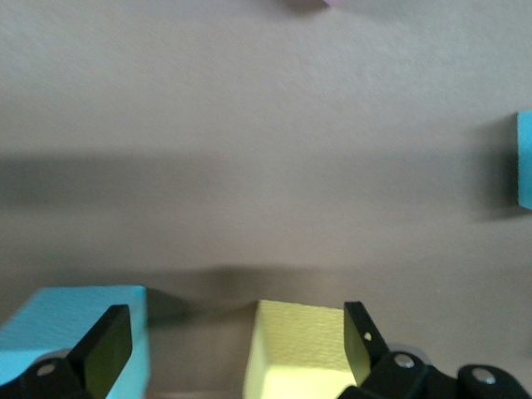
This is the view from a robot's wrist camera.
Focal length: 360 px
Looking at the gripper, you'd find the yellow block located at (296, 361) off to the right in this shot.
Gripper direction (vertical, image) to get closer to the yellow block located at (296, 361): down.
